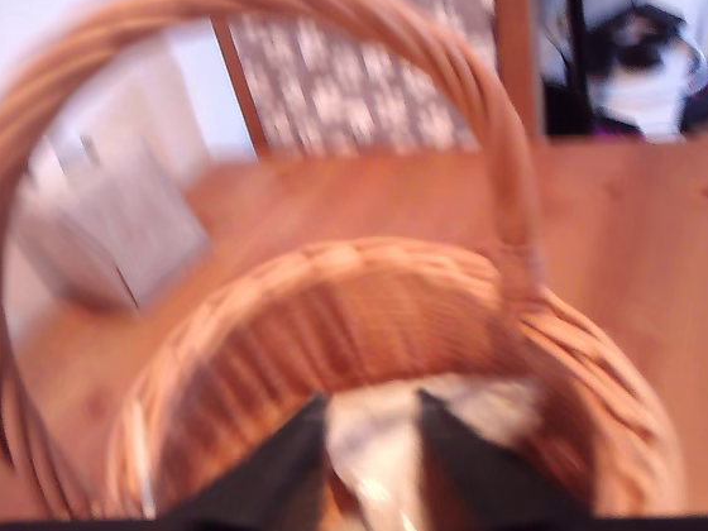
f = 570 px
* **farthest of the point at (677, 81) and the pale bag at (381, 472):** point at (677, 81)
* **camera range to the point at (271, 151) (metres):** 0.657
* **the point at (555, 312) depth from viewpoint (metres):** 0.205
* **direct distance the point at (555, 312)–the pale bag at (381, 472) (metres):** 0.091
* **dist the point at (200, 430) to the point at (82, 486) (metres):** 0.095
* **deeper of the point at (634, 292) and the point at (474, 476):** point at (634, 292)
